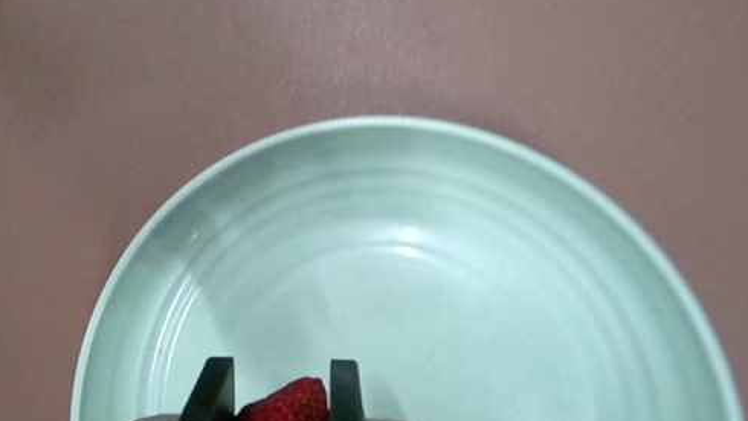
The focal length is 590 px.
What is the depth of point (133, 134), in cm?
22.5
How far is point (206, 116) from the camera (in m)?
0.220
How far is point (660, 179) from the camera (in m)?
0.188
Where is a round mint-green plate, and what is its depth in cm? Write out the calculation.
Location: (507, 311)
Edges: (121, 261), (727, 368)
Span in the image = √((727 - 121)² + (368 - 261)²) = 615 px
Actual span ≈ 18.0 cm
Distance = focal length · actual span / span in the image = 590 · 18.0 / 615 = 17.3 cm
